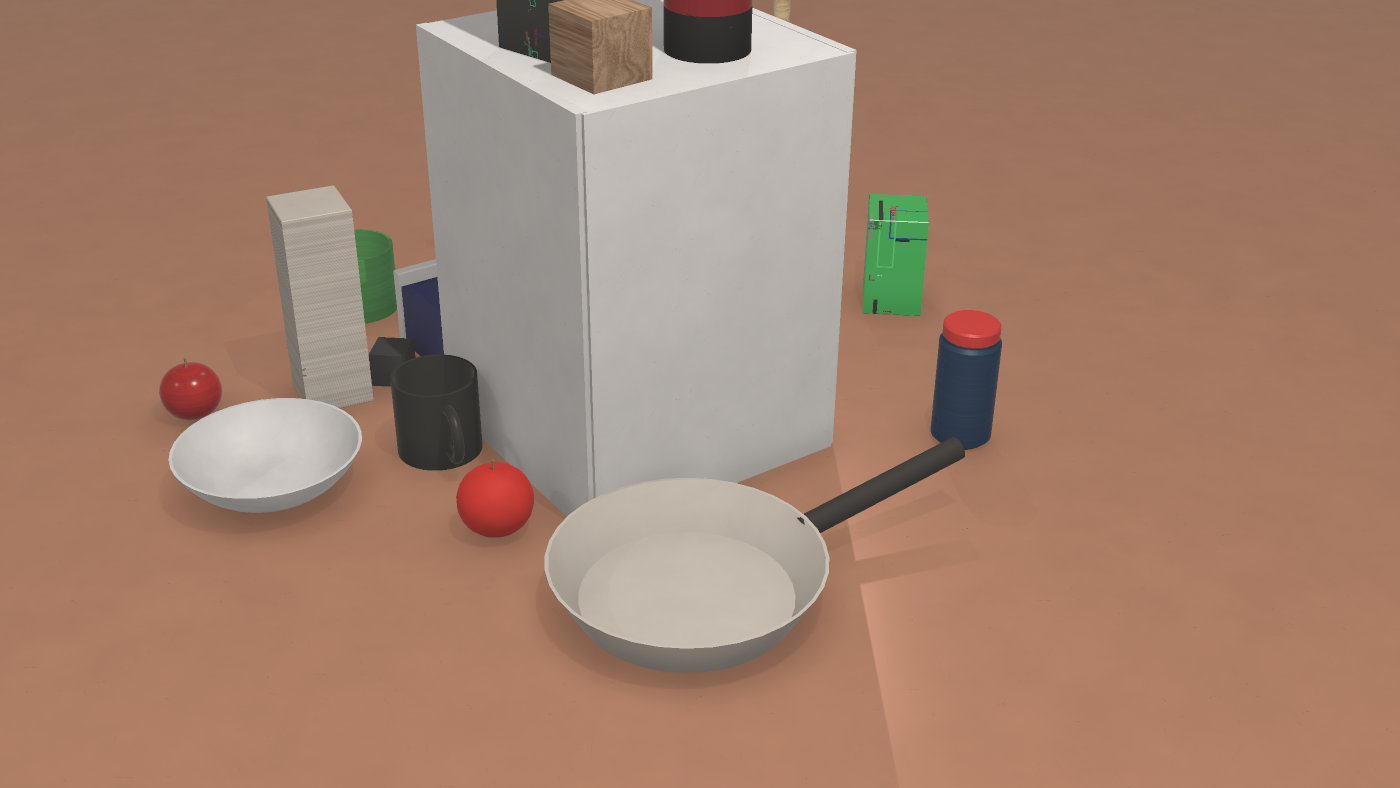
distance camera to the box at column 895, row 254:
1.76 m
d(the box at column 895, row 254, the mug at column 436, row 418):
0.58 m
the cube at column 601, row 43 observed depth:
1.23 m
